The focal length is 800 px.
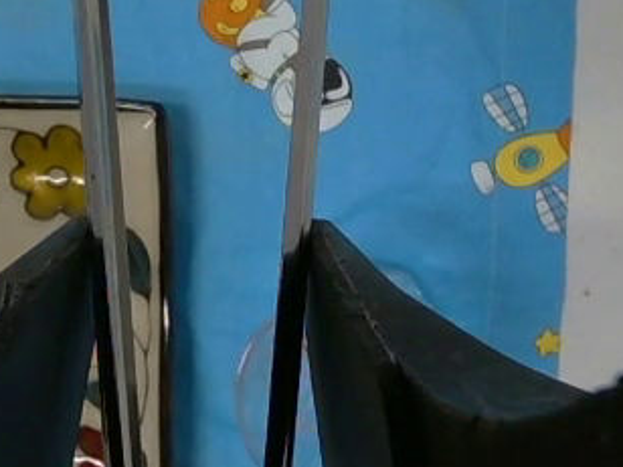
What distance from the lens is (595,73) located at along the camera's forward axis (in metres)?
0.341

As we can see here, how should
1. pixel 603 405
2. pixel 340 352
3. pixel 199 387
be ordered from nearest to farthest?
pixel 603 405 → pixel 340 352 → pixel 199 387

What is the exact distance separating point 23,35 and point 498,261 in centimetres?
24.1

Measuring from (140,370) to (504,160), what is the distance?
187 millimetres

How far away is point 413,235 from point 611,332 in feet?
0.303

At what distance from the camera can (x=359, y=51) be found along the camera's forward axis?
0.347 meters

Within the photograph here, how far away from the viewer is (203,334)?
377 mm

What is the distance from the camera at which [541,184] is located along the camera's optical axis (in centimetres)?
35.1

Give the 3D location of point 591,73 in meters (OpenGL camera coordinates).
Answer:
(0.117, 0.067, -0.341)

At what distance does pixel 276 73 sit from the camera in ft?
1.156

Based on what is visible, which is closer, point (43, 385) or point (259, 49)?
point (43, 385)

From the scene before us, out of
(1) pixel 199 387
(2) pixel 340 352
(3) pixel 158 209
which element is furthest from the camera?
(1) pixel 199 387

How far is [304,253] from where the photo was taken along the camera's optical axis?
13.9cm

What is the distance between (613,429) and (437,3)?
1.063ft

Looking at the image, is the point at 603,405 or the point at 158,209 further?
the point at 158,209

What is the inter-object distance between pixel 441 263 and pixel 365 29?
10.8 cm

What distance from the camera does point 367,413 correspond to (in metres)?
0.082

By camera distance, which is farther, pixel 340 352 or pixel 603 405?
pixel 340 352

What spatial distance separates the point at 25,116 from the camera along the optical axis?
0.349 m

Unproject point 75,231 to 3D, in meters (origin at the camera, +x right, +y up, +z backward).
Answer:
(-0.040, 0.000, -0.132)

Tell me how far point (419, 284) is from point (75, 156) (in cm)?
16.5

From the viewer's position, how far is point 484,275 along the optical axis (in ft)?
1.181

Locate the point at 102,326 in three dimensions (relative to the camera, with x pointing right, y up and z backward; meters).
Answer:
(-0.037, -0.016, -0.139)
